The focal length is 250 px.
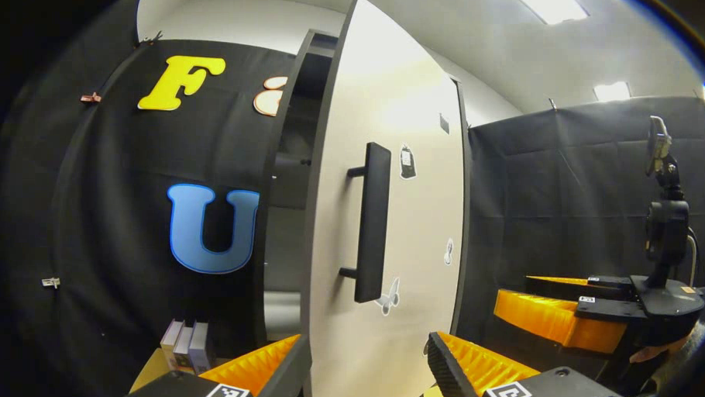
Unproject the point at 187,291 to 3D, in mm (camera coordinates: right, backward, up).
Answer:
(-534, -613, -318)

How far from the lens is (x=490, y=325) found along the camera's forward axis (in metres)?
1.000

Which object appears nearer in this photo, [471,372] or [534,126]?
[471,372]

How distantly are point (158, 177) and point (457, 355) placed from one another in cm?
88.9

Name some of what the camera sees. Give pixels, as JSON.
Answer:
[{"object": "cabinet door", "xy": [385, 247]}]

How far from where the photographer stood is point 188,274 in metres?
0.627

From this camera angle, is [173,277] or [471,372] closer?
[471,372]

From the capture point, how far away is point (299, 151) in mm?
668

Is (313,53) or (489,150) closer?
(313,53)

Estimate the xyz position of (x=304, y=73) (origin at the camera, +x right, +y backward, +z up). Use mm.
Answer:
(-115, -510, 337)

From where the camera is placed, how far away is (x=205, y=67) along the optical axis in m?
0.750

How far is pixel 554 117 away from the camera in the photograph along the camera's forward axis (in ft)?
3.173

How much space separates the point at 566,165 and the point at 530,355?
1.078 m

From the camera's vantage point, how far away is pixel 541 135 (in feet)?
3.273

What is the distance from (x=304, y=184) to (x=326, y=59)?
1.219ft

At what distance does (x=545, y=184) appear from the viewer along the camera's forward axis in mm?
946

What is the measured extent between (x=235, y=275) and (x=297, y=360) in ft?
2.318

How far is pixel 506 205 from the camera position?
3.753ft
